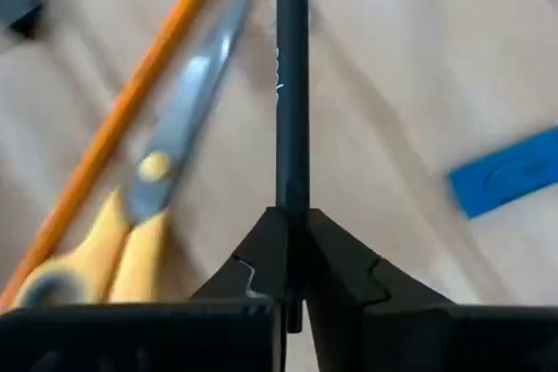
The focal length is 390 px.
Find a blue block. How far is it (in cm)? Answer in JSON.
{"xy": [514, 170], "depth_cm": 14.8}
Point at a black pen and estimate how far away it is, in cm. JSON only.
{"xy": [291, 84], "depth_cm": 10.2}
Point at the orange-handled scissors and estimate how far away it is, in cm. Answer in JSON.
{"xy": [152, 176], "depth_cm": 15.2}
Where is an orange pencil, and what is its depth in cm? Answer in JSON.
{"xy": [128, 110], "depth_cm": 15.4}
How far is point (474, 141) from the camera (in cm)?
15.2
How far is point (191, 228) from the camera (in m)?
0.155
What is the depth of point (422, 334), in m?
0.041
